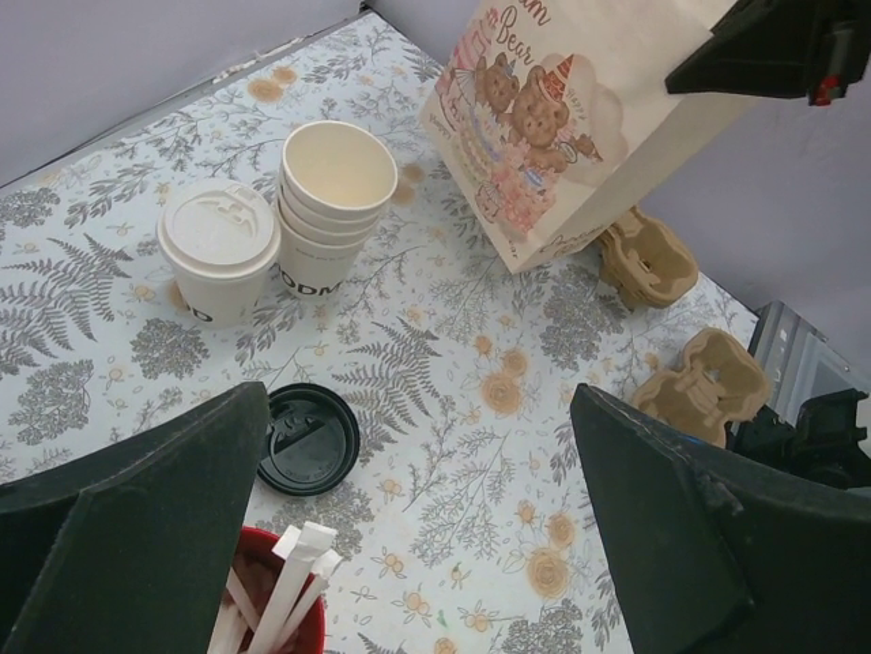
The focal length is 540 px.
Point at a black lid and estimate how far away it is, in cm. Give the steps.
Pixel: (313, 432)
Edges: (302, 495), (320, 386)
Size in pixels = sqrt((320 - 302)**2 + (495 - 386)**2) = 110 px
Real size ~ 9.1 cm
Depth = focal length * real size / size in pixels = 540 * 9.1 / 110 = 44.7 cm
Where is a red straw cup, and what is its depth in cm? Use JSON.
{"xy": [255, 545], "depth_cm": 31.2}
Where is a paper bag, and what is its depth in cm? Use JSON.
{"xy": [551, 119], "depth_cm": 43.7}
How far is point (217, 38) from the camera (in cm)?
59.6
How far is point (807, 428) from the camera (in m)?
0.524
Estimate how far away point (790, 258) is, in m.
0.712
